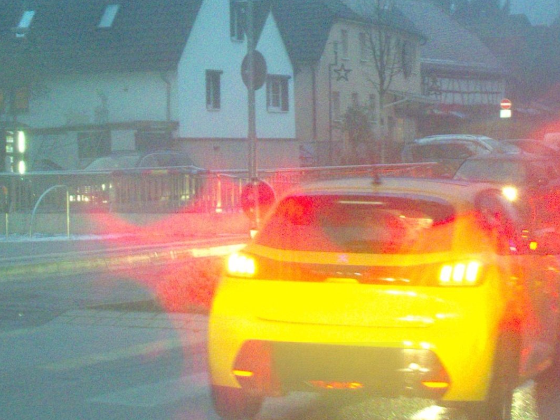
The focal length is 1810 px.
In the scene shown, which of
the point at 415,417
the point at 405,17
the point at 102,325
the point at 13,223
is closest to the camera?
the point at 415,417

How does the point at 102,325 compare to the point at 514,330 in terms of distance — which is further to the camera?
the point at 102,325

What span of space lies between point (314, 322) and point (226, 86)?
50640 mm

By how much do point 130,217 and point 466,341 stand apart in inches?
804

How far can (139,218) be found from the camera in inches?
1164

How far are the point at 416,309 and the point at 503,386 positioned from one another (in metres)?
0.68

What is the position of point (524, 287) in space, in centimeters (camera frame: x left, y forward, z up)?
(-140, 1040, -44)

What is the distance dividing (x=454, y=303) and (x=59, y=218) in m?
21.2

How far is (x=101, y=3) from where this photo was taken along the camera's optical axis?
6063 centimetres

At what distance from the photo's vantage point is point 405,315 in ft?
31.6

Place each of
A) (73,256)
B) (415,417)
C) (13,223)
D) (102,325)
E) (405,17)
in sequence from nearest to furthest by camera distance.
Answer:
(415,417), (102,325), (73,256), (13,223), (405,17)

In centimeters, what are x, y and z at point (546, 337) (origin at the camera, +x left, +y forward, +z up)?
(-161, 1097, -76)

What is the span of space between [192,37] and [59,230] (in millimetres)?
28638

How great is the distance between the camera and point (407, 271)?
9.63m

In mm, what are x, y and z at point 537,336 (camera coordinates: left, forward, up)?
(-1483, 10502, -727)

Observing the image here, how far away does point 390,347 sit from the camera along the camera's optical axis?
956 centimetres

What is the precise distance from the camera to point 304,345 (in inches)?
381

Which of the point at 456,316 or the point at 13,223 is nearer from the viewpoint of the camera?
the point at 456,316

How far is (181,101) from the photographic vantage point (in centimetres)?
5791

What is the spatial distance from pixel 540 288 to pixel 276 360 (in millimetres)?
2006

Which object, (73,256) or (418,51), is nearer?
(73,256)

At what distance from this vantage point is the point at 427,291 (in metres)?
9.55

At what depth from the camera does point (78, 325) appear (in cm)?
1605
